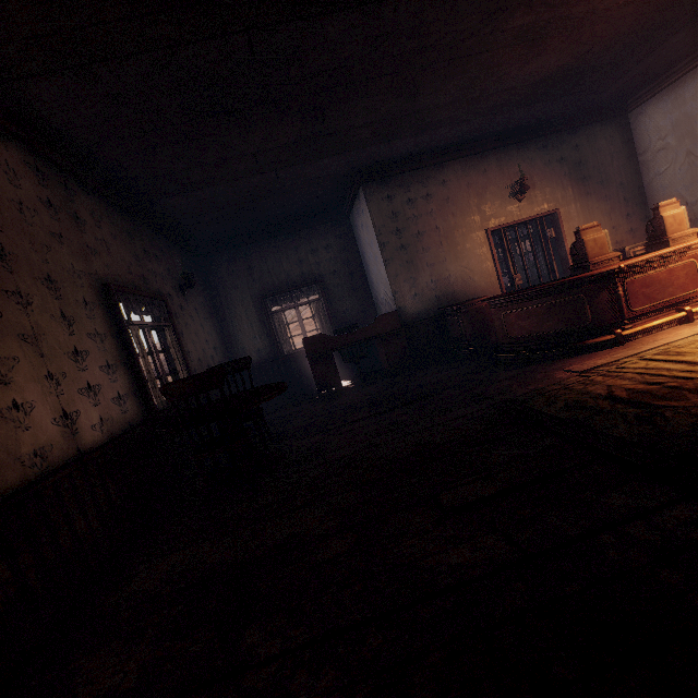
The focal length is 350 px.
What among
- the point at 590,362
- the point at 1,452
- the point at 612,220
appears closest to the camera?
the point at 1,452

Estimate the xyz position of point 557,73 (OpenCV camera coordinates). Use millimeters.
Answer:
(3177, -4189, 5309)

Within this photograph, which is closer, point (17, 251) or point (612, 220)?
point (17, 251)

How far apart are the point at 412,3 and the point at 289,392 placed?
7.21m

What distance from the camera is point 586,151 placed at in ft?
24.1

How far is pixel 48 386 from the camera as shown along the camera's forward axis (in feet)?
8.84

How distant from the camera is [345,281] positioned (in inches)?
349

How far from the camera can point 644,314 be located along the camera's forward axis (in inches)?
178

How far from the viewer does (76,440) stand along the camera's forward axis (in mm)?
2814

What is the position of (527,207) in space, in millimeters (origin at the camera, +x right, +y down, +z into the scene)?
(3708, -2937, 7258)

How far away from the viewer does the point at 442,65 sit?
4.31 metres

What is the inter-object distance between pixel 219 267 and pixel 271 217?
73.4 inches

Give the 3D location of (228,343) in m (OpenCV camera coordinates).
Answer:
(-2.98, -0.15, 8.62)

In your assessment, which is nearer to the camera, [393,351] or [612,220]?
[393,351]

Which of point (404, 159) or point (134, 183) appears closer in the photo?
point (134, 183)

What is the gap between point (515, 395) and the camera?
12.3 ft

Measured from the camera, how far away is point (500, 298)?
4.96m

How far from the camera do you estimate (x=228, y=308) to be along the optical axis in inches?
338

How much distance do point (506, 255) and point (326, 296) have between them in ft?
13.8

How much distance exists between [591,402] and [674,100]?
7469mm

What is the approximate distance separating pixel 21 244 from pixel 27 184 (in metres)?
0.74

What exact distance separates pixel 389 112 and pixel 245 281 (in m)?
5.07

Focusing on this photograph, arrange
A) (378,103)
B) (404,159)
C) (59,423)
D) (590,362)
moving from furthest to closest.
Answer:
(404,159), (378,103), (590,362), (59,423)
